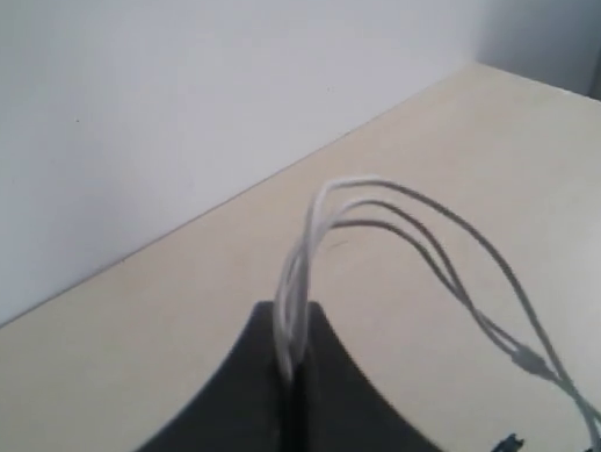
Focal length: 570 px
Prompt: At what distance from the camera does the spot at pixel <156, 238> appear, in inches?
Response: approx. 23.8 inches

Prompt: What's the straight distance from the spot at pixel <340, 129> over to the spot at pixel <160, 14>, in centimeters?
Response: approx. 31.1 centimeters

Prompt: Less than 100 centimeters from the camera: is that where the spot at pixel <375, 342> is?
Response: yes

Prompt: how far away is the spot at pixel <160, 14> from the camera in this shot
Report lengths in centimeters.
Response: approx. 48.0 centimeters

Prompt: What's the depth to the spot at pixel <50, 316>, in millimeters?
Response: approx. 545 millimeters

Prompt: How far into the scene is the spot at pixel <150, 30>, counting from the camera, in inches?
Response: approx. 18.9 inches

